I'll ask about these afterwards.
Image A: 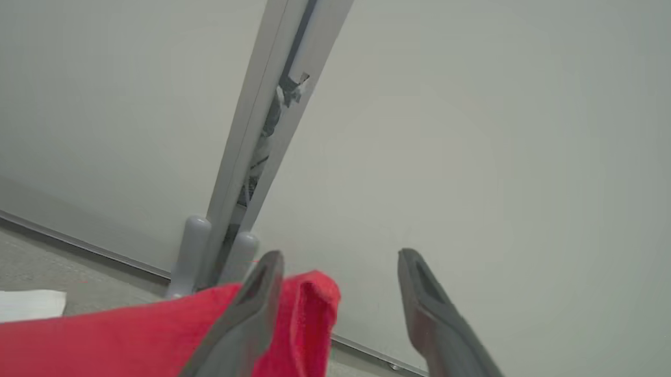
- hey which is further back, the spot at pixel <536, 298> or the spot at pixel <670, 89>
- Looks like the spot at pixel <536, 298>.
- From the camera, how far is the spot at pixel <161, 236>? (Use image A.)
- About 452 mm.
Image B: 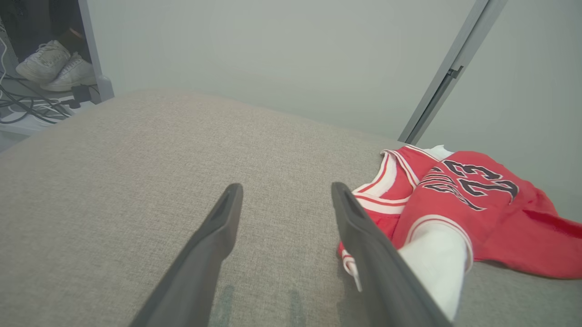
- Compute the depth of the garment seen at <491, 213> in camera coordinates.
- Looks like 232 mm.
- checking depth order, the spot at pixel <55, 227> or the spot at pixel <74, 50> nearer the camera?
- I'd say the spot at pixel <55, 227>.
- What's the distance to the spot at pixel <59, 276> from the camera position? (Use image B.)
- Depth: 139 mm.
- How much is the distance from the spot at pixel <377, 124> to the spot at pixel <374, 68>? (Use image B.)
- Just about 172 mm.
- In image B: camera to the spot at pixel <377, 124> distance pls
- Maybe 705 mm.
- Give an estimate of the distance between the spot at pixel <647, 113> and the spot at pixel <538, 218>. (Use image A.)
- Around 155 mm, point to point.
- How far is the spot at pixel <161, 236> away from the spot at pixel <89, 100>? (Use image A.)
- It's about 191 mm.
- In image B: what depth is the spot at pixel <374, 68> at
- I'd say 606 mm.
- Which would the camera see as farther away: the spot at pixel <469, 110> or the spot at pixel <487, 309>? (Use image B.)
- Probably the spot at pixel <469, 110>.
